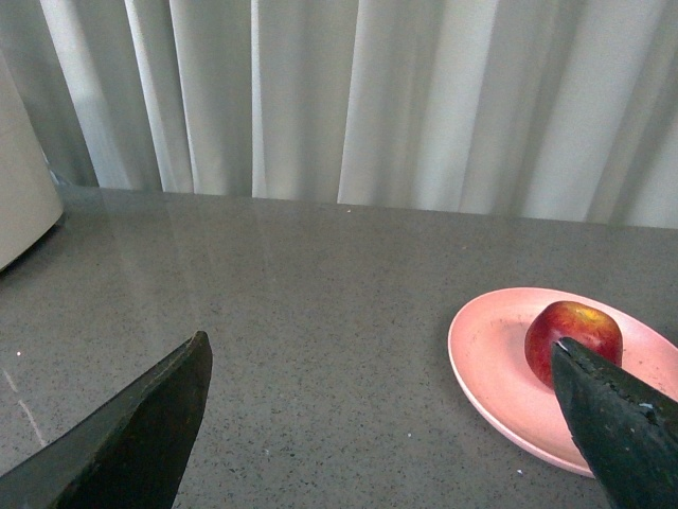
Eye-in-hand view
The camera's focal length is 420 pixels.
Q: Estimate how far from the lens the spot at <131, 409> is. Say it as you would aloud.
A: three inches
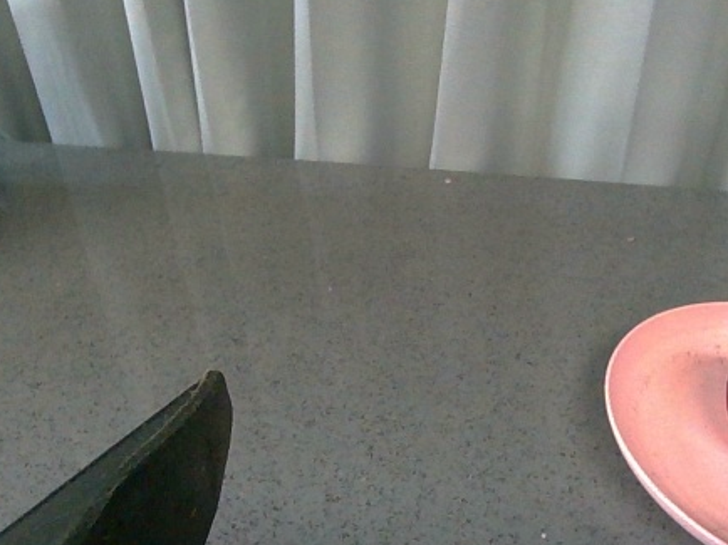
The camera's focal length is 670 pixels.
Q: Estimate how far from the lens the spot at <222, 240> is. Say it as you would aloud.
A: twenty-five inches
